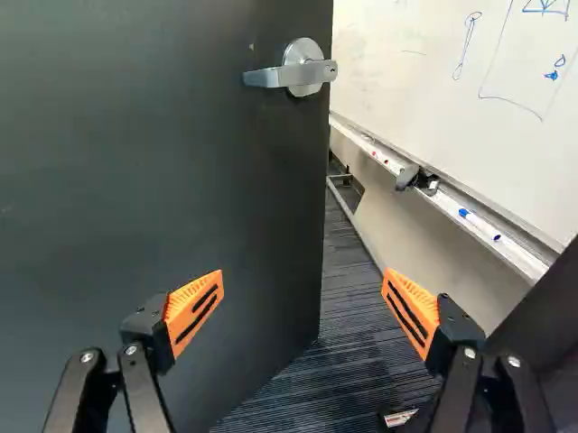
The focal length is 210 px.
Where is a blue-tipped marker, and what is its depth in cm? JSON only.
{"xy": [479, 223], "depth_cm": 53.9}
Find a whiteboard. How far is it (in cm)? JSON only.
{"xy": [462, 83], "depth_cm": 56.5}
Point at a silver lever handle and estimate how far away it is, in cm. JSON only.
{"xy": [303, 71], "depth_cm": 30.5}
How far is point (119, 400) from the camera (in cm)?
44.5
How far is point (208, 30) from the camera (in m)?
0.270
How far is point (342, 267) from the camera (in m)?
1.313
